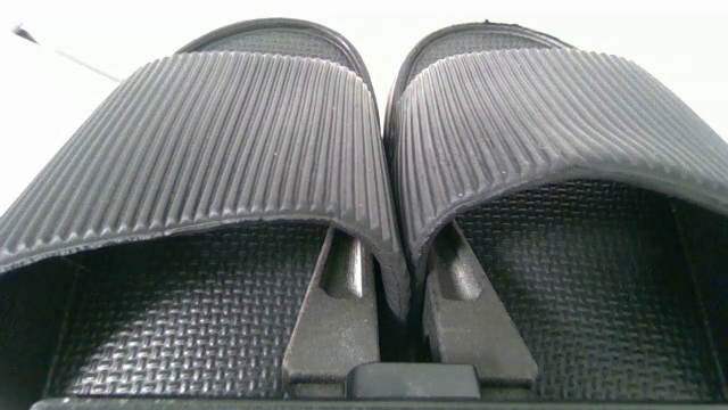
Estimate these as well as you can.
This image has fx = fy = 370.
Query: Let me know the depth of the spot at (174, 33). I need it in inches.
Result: 15.2
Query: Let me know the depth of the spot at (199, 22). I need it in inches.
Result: 15.5
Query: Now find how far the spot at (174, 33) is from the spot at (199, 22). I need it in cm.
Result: 2.9
